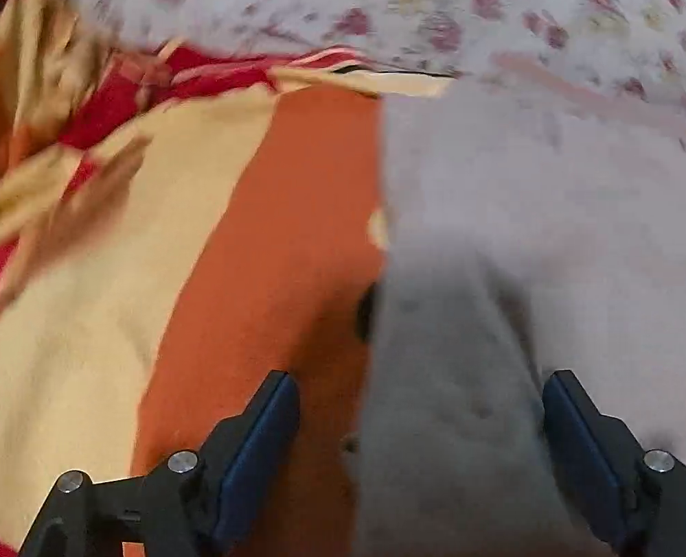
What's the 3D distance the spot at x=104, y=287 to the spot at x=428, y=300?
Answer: Around 12.4 centimetres
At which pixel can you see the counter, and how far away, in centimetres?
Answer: I can't tell, because I don't see any counter.
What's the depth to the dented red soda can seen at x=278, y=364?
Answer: I can't spot any dented red soda can.
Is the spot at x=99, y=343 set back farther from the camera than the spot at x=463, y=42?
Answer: Nope
